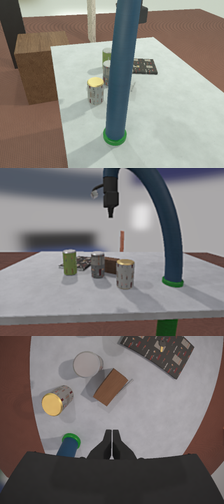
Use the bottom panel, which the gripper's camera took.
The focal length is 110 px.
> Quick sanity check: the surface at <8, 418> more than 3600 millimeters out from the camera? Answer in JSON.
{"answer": false}
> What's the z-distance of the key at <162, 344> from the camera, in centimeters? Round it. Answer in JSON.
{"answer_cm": 28}
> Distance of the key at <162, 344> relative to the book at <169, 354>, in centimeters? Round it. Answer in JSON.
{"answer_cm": 4}
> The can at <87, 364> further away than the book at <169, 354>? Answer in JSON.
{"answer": false}
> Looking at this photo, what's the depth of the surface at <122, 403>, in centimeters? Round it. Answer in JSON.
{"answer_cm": 40}
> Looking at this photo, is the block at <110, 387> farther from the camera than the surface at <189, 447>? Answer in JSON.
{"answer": false}
